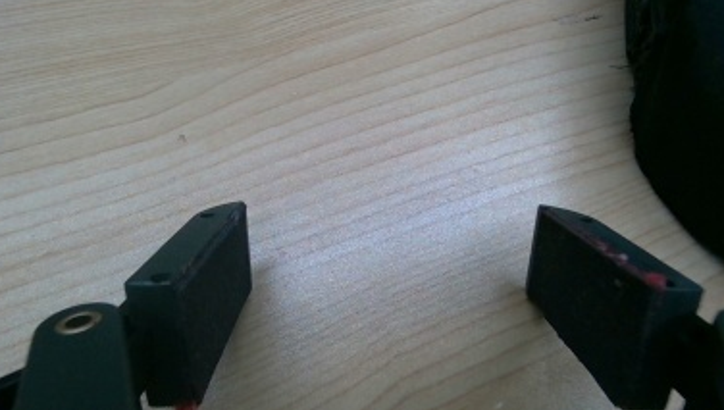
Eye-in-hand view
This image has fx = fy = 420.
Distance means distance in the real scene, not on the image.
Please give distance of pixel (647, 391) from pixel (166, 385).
Approximately 9.4 cm.

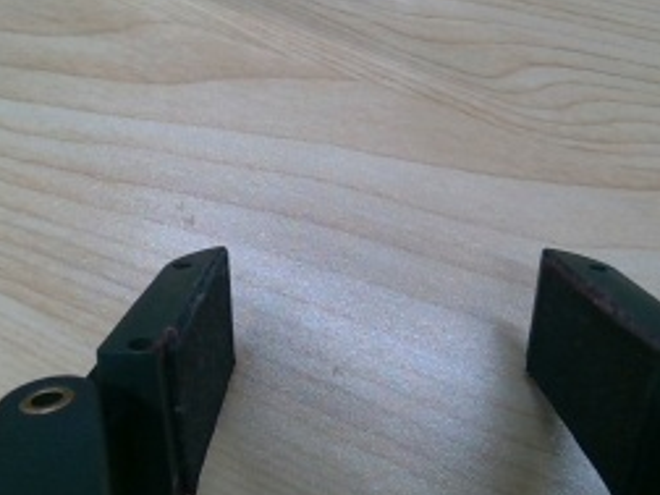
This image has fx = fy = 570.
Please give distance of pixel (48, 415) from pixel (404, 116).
Approximately 11.2 cm.

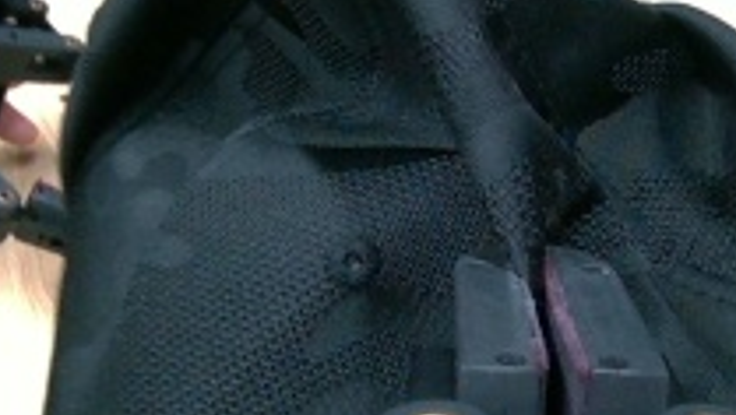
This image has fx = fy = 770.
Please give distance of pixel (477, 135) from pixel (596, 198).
Approximately 2.7 cm.

